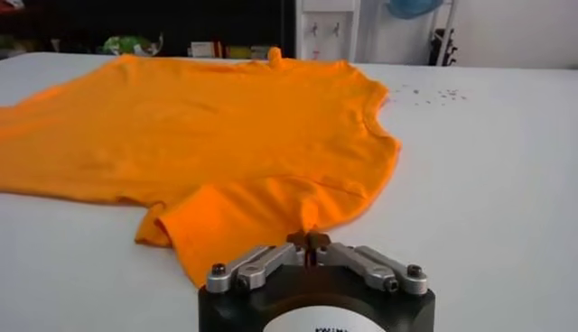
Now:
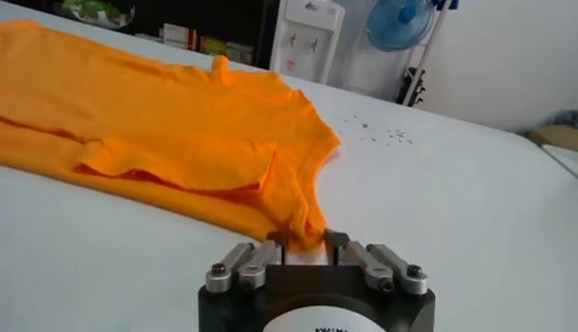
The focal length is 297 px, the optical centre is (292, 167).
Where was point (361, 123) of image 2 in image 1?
[412, 90]
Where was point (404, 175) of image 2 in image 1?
[466, 127]
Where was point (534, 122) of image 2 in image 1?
out of view
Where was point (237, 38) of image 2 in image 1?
[260, 40]
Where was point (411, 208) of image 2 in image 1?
[481, 153]
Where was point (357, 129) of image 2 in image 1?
[409, 96]
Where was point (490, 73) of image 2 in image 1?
[528, 15]
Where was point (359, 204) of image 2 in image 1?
[434, 156]
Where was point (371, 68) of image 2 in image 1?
[396, 39]
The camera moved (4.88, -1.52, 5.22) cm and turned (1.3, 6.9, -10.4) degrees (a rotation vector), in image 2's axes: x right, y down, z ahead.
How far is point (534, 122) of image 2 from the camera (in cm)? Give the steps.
Same point in image 1: out of view, so can't triangulate
Depth by eye ≈ 186.3 cm
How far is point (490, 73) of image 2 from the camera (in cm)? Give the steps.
Same point in image 1: (528, 15)
Lens distortion: small
Without the rotation = (528, 15) rotated by (-1.3, -6.9, 10.4) degrees = (493, 73)
Parallax in x = 493 - 490 = 3 px, too small to triangulate
Depth by eye ≈ 174.3 cm
